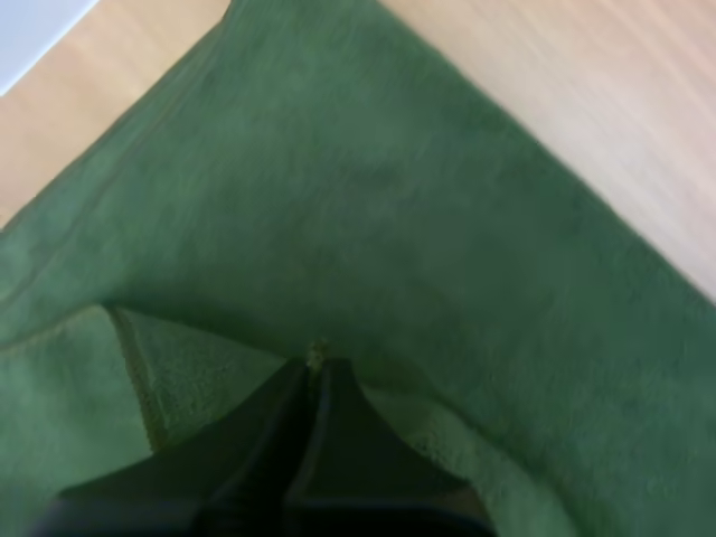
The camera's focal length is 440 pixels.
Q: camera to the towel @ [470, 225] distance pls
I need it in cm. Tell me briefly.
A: The towel @ [470, 225] is at a depth of 20 centimeters.
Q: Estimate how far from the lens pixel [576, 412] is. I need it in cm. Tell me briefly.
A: Pixel [576, 412] sits 19 centimeters from the camera.
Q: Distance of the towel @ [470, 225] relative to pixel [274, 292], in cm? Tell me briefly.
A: As the crow flies, pixel [274, 292] to the towel @ [470, 225] is 10 centimeters.
